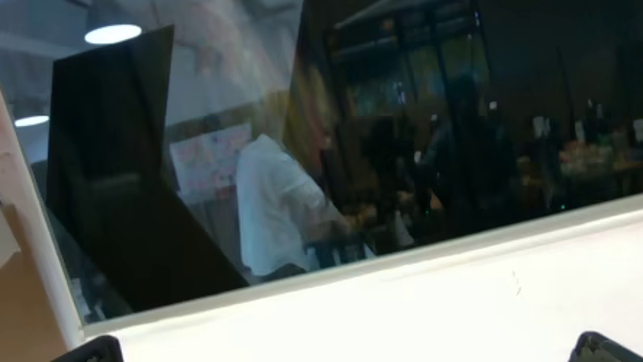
**Question:** Estimate how far from the lens pixel 303,44 is. Roughly is fine. Tell me briefly.
**Answer:** Roughly 69 centimeters.

**Question:** How far from the camera would you say pixel 432,196 is? Roughly is fine. Tell me briefly.
**Answer:** 69 centimeters from the camera.

**Question:** Estimate how far from the lens pixel 301,106 is. Roughly is fine. Tell me briefly.
**Answer:** Roughly 70 centimeters from the viewpoint.

**Question:** Estimate the distance from the camera to pixel 413,107. Roughly is fine. Tell me briefly.
**Answer:** Maybe 68 centimeters.

**Question:** the depth at pixel 572,102? Roughly is fine. Tell me briefly.
**Answer:** Around 65 centimeters.

**Question:** What's the camera depth reading for pixel 516,217? Roughly is fine. Answer in a sentence.
**Answer:** I'd estimate 68 centimeters.

**Question:** Report the depth value at pixel 371,222. Roughly is fine. Tell me briefly.
**Answer:** Maybe 71 centimeters.

